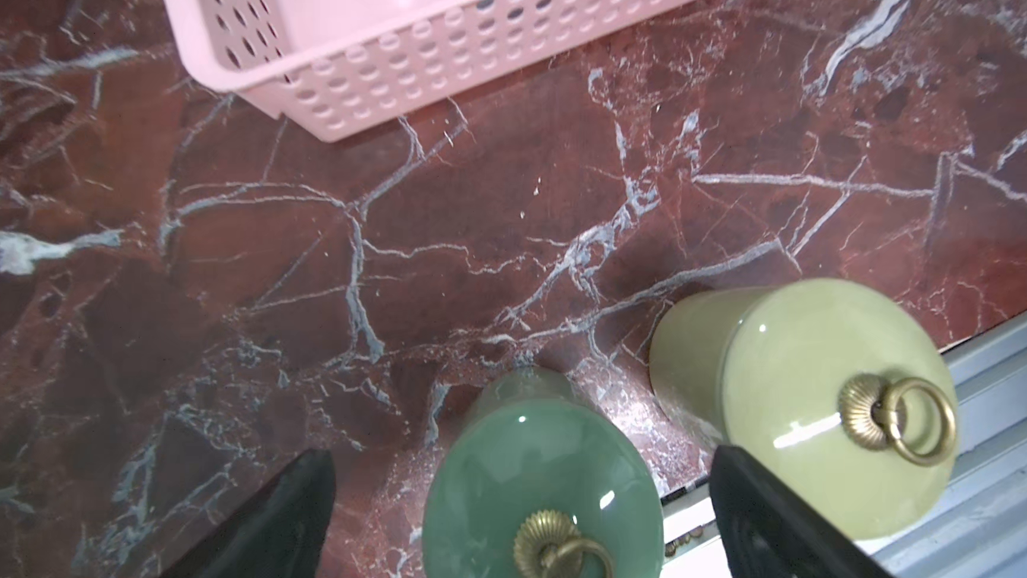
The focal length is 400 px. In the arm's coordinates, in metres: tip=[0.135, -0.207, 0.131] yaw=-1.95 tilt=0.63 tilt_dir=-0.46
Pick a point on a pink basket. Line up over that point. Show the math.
Pink basket: at (278, 15)
Going straight down, the gripper lands at: (514, 418)
Offset right in the picture ≈ -0.136 m
Offset up in the picture ≈ 0.196 m
Picture right, in the arm's axes = (cos(yaw), sin(yaw)) = (cos(-1.95), sin(-1.95)) = (-0.370, -0.929)
Picture up, in the arm's axes = (-sin(yaw), cos(yaw)) = (0.929, -0.370)
Move = offset right · picture right + offset up · picture up = -0.136 · (-0.370, -0.929) + 0.196 · (0.929, -0.370) = (0.232, 0.054) m
New position = tip + move = (0.135, -0.207) + (0.232, 0.054) = (0.367, -0.153) m
Distance to move = √(0.232² + 0.054²) = 0.238 m
Lined up already (within 0.02 m)? 0.238 ≥ 0.02, so no
